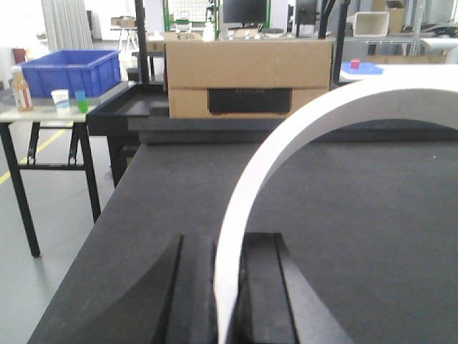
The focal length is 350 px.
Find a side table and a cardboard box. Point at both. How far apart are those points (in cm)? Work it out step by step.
Side table: pixel (36, 110), depth ≈ 153.2 cm
Cardboard box: pixel (247, 75), depth ≈ 99.6 cm
Gap across the image ≈ 86.5 cm
Depth gap = 153.2 - 99.6 = 53.6 cm
Total distance = √(gap across the image² + depth gap²) = √(86.5² + 53.6²) = 101.8 cm
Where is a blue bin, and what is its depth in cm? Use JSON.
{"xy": [70, 72], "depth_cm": 154.8}
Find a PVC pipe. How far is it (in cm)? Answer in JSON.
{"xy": [286, 140], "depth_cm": 11.3}
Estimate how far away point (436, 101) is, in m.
0.128
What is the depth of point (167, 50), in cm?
97.8
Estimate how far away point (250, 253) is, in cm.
9.0
